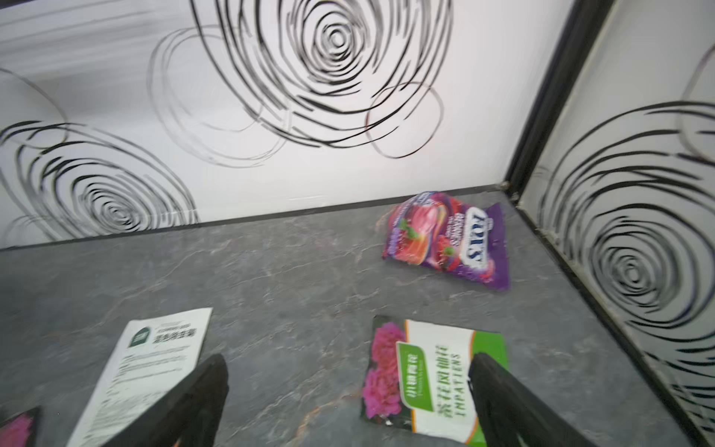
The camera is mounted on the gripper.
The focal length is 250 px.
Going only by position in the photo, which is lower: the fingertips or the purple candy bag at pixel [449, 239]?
The fingertips.
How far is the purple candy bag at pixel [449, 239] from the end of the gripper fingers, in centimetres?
Around 29 cm.
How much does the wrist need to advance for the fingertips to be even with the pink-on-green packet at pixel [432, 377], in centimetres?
Around 11 cm.
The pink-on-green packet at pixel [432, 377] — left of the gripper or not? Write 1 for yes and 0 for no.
0
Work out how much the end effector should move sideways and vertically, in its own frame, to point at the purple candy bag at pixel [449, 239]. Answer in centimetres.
Right 14 cm and down 9 cm.
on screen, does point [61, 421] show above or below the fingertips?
Below.
